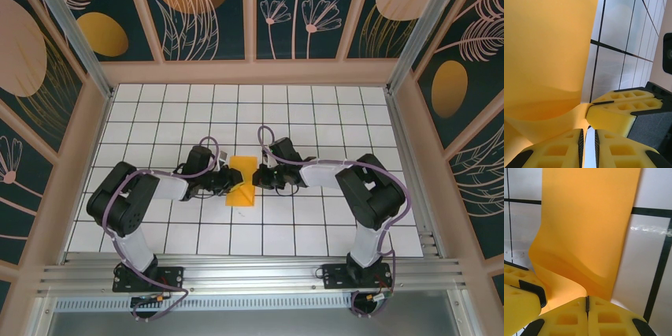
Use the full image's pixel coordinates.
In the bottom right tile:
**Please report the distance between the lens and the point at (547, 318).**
63 mm

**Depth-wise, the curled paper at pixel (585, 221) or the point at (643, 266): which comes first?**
the point at (643, 266)

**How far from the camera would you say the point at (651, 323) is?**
85 mm

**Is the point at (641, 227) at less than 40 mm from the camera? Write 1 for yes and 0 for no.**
0

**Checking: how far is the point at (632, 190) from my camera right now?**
80 mm

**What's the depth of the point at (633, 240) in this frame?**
84 mm

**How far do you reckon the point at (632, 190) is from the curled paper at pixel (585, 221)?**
40 mm

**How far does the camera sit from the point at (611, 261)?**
96 mm

